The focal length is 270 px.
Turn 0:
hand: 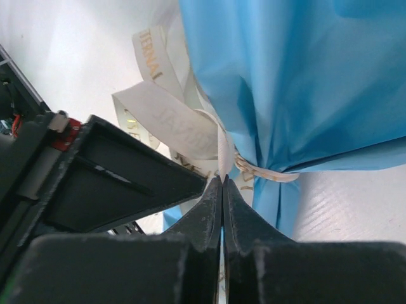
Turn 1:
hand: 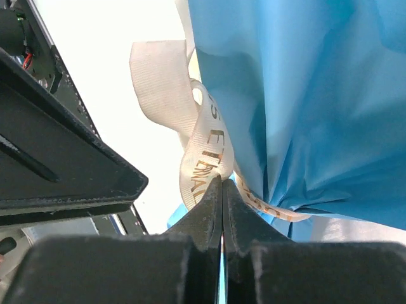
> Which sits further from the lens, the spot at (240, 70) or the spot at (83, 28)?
The spot at (83, 28)
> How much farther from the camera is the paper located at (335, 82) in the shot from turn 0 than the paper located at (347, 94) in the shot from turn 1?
1.1 inches
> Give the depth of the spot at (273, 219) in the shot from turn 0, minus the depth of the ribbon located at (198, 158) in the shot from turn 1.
2.3 inches
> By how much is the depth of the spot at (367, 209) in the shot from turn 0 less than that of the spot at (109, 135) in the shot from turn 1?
6.6 inches
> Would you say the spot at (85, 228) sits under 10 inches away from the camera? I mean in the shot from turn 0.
Yes
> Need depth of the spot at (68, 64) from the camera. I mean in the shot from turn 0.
13.5 inches
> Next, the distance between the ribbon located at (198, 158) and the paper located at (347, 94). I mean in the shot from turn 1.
3.5 inches
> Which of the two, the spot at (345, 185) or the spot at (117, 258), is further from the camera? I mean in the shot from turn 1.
The spot at (345, 185)
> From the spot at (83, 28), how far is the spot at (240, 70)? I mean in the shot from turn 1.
10.4 inches
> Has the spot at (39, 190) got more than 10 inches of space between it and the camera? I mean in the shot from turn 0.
No
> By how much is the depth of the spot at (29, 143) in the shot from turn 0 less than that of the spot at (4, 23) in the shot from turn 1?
9.9 inches
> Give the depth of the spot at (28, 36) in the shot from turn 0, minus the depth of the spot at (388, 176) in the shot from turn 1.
9.2 inches
